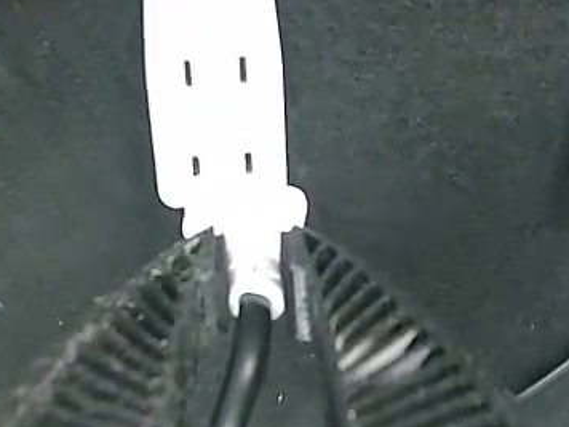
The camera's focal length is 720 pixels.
1. I'd like to know the distance between point (131, 309) and the white plug located at (258, 282). Round it. Answer in a sentence.
They're about 3 centimeters apart.
2. I'd like to know the distance between point (285, 2) and point (481, 275). Round it. Answer in a sentence.
They're about 10 centimeters apart.
3. I'd like to know the distance between point (155, 413) and point (90, 167). Round it. Answer in a sentence.
They're about 10 centimeters apart.
4. I'd like to know the distance between point (272, 56) and point (312, 56). Round it. Answer in a sentence.
They're about 2 centimeters apart.
